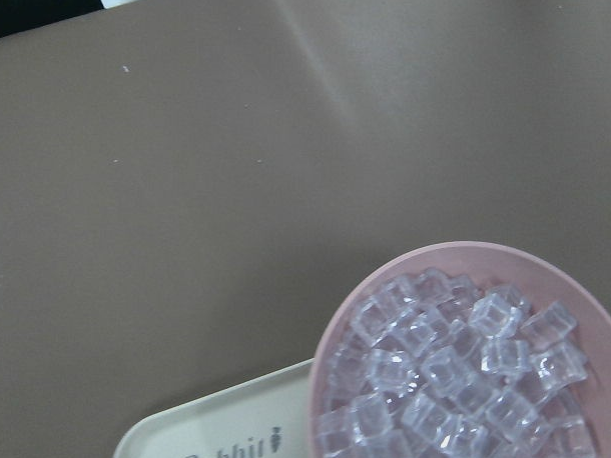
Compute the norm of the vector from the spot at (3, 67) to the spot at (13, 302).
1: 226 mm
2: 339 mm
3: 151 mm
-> 1
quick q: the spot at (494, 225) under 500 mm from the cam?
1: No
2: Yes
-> 2
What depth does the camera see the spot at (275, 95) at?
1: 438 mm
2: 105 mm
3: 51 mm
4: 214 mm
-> 1
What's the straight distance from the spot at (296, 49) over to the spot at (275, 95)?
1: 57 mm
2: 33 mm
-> 1
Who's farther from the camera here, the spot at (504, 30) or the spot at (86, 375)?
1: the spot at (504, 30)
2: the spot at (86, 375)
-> 1
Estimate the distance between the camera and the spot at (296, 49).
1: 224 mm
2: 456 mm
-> 2
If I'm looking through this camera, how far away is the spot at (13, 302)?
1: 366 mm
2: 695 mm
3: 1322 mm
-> 1
